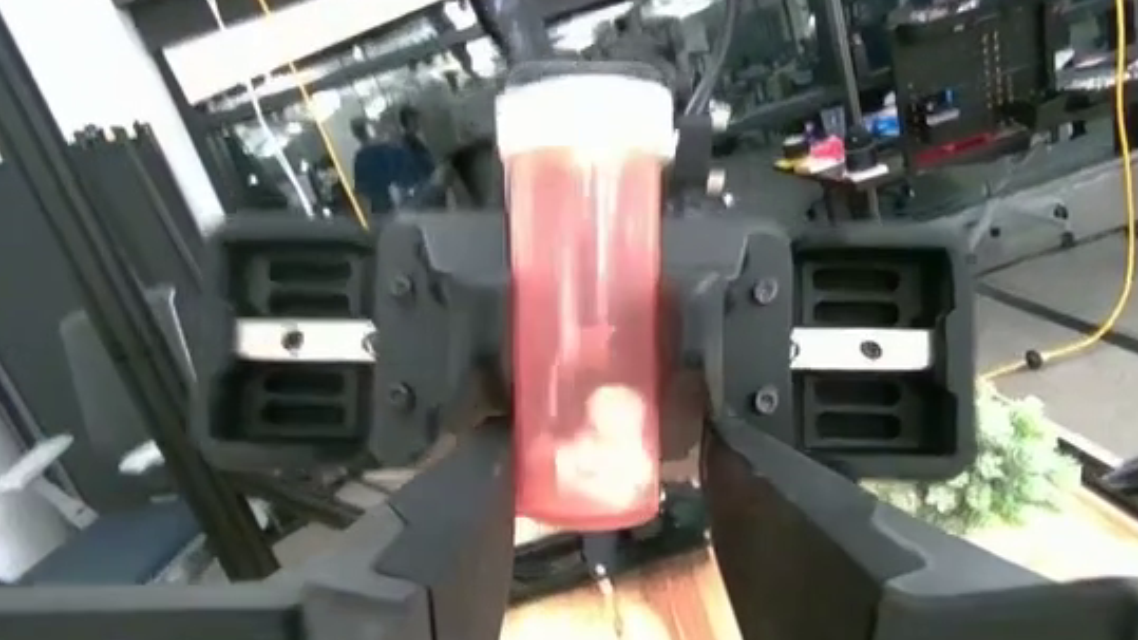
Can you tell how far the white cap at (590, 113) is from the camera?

0.095 m

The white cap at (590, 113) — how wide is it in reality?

0.011 m

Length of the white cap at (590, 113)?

0.026 m

